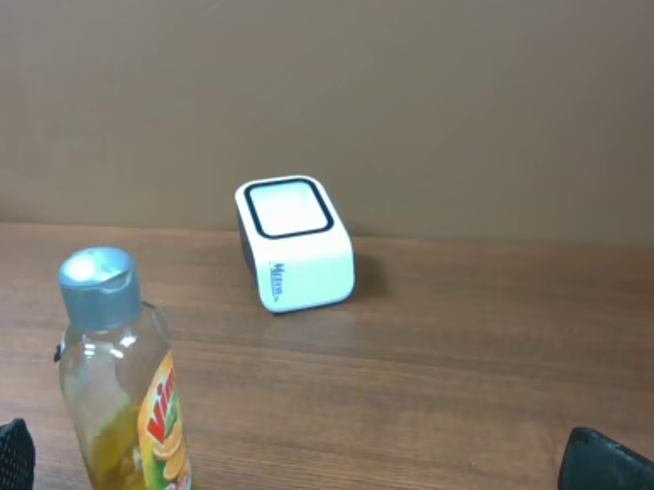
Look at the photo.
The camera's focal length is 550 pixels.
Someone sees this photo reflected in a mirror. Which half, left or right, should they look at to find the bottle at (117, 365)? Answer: Right
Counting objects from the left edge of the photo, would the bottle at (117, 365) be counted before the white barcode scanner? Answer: Yes
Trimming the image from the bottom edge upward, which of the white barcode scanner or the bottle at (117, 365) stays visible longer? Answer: The white barcode scanner
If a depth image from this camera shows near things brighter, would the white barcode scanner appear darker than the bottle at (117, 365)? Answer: Yes
